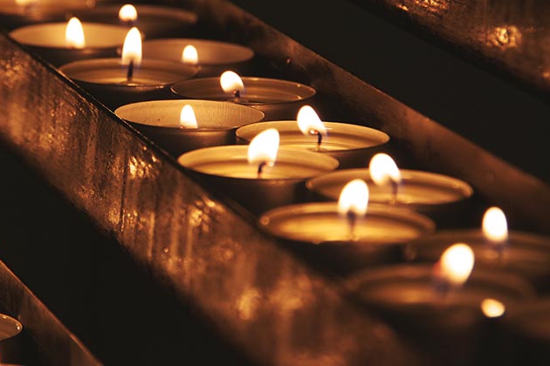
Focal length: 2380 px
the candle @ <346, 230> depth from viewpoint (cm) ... 54.8
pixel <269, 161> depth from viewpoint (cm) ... 58.7
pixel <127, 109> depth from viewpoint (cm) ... 63.8
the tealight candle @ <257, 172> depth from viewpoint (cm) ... 59.2
